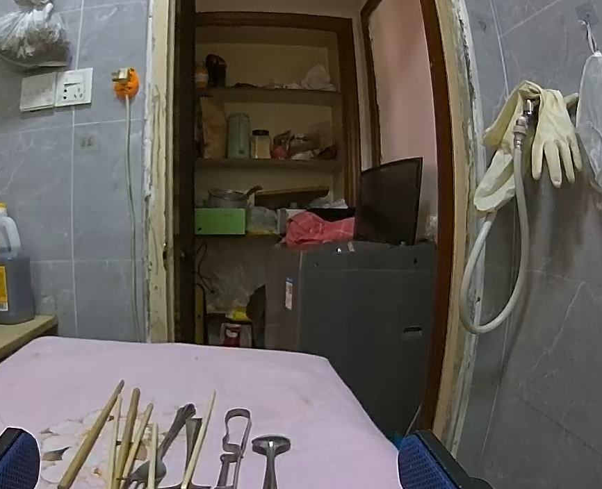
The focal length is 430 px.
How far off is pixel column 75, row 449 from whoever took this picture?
0.30 meters
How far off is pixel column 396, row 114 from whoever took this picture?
1.78 meters
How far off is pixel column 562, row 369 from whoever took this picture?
0.75 meters
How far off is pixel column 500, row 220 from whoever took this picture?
0.95 meters
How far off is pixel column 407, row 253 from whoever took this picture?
1.36 meters
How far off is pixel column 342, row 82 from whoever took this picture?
2.16 meters
